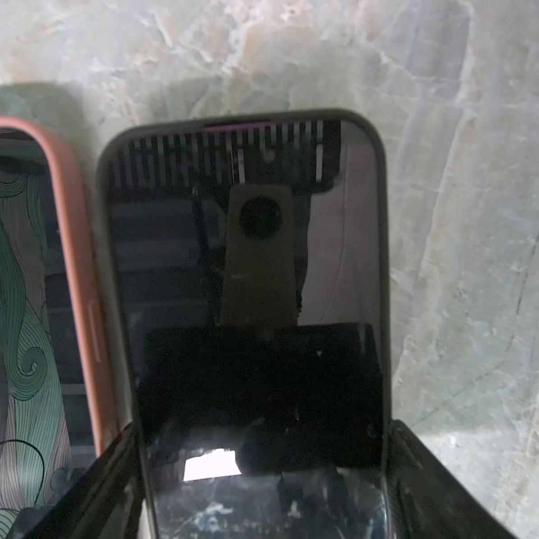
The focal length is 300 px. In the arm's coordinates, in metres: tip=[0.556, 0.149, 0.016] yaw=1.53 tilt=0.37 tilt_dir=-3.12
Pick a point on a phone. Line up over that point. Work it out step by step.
Phone: at (242, 280)
Going straight down, the gripper lands at: (260, 438)
Error right in the picture ~ -0.005 m
Error up in the picture ~ 0.048 m
Picture right, in the arm's axes = (cos(yaw), sin(yaw)) = (cos(1.53), sin(1.53)) = (0.041, 0.999)
Picture up, in the arm's axes = (-sin(yaw), cos(yaw)) = (-0.999, 0.041)
Move = error right * picture right + error up * picture up = -0.005 * (0.041, 0.999) + 0.048 * (-0.999, 0.041) = (-0.048, -0.003) m
Target = tip + move = (0.556, 0.149) + (-0.048, -0.003) = (0.508, 0.146) m
Length of the move = sqrt((-0.048)**2 + (-0.003)**2) = 0.048 m
Already lined up (within 0.02 m)? 0.048 >= 0.02, so no
